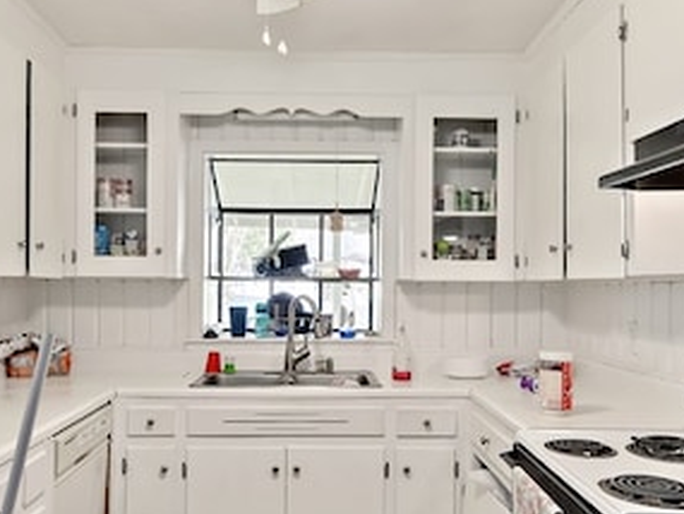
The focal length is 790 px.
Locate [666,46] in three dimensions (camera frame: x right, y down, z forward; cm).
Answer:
(81, -53, 200)

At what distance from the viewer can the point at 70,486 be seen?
259 centimetres

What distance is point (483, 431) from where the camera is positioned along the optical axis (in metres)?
2.94

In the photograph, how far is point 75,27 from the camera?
127 inches

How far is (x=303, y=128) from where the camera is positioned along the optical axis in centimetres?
379

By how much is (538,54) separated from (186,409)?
2.09 metres

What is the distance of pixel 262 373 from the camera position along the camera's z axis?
3649 millimetres

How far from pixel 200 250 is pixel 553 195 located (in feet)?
5.46

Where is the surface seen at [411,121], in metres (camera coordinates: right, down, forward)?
(0.31, -0.62, 3.59)

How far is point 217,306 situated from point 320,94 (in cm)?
112

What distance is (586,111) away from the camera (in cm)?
265

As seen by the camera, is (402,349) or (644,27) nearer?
(644,27)

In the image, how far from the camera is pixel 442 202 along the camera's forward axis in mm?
3600

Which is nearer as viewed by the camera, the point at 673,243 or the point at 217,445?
the point at 673,243

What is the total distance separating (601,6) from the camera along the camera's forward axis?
2.67 meters

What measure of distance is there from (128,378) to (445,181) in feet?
5.46

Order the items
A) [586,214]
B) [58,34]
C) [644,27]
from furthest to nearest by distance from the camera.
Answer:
[58,34], [586,214], [644,27]

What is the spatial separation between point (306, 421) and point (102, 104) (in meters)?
1.64

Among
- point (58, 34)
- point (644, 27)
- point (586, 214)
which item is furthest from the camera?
point (58, 34)

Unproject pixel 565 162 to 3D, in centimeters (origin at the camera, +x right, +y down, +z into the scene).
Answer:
(81, -35, 292)

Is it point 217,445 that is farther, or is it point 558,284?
point 558,284

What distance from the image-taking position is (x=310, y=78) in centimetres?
361

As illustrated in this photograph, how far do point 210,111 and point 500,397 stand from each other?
1.76 metres
